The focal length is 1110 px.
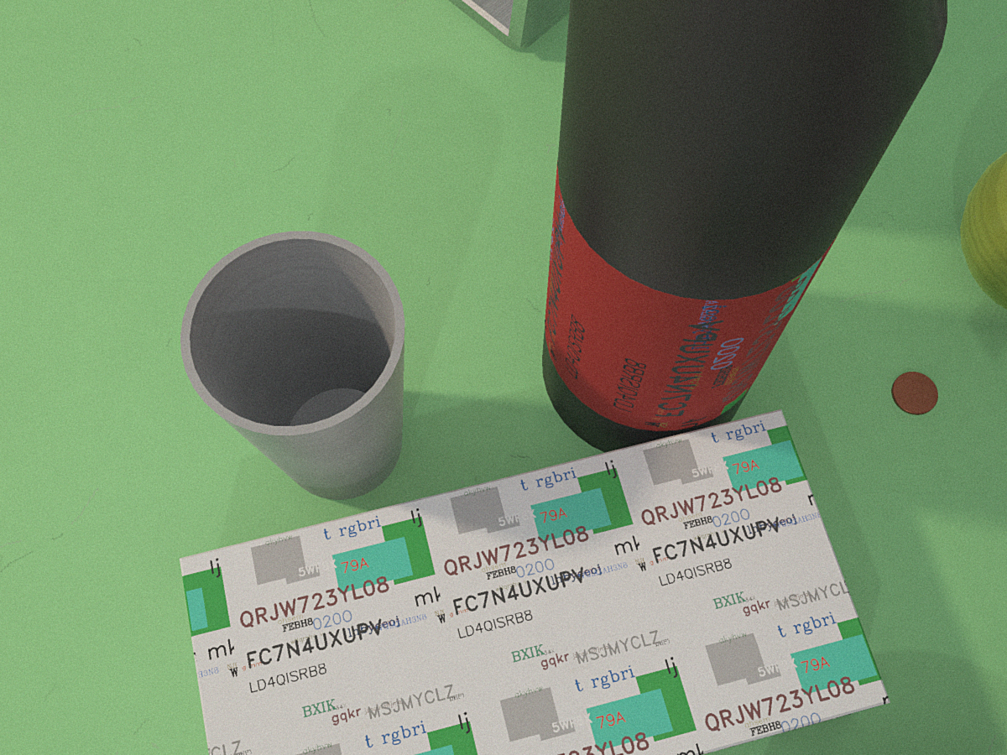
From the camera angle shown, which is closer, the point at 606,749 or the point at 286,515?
the point at 606,749

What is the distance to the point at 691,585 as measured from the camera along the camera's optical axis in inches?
15.62

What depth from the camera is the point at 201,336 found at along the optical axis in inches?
14.44

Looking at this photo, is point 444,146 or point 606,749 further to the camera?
point 444,146

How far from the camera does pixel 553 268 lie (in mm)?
377

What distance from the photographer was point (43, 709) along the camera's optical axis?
0.424 m

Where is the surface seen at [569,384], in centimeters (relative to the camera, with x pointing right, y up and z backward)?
(2.5, -0.3, -42.5)

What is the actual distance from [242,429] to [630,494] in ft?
0.476

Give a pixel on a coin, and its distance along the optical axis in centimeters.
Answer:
(915, 393), 46.9 centimeters

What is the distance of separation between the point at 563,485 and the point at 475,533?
0.037 m

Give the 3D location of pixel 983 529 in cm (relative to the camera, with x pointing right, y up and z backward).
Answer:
(19.5, -6.2, -44.9)

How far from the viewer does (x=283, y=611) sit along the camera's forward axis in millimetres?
394

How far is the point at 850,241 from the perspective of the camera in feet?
1.634

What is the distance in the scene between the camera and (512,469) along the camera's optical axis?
18.07 inches

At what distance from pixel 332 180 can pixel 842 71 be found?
12.43 inches

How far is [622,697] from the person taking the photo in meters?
0.383

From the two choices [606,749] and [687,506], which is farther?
[687,506]

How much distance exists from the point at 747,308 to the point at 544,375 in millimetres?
155
